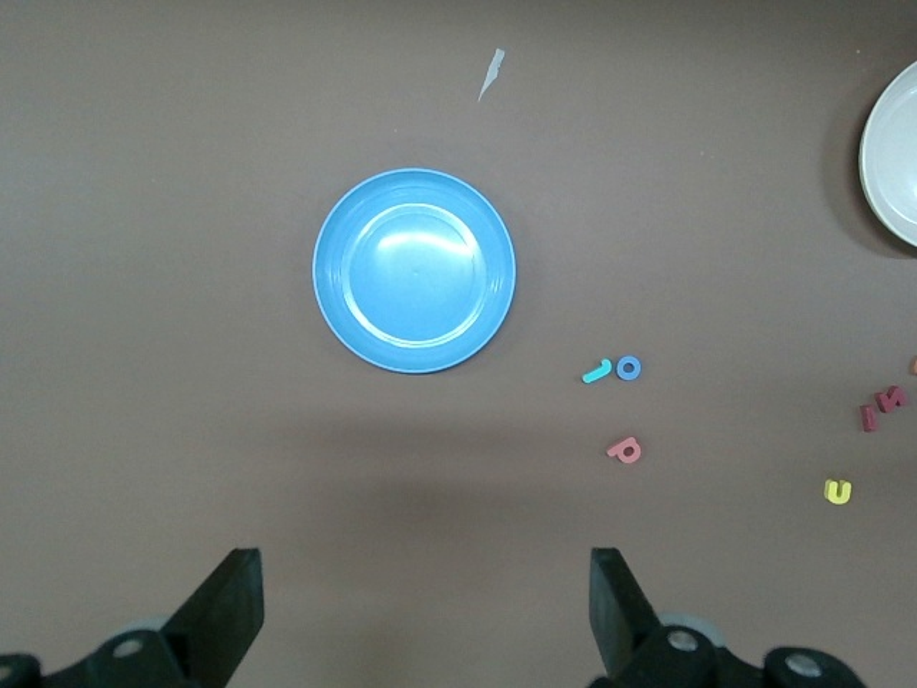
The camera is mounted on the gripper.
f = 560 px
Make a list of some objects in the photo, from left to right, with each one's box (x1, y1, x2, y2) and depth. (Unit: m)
- blue plate: [312, 169, 516, 373]; 0.557 m
- pink letter: [606, 437, 642, 463]; 0.579 m
- pink letter: [860, 406, 877, 433]; 0.574 m
- pink letter: [875, 386, 908, 413]; 0.570 m

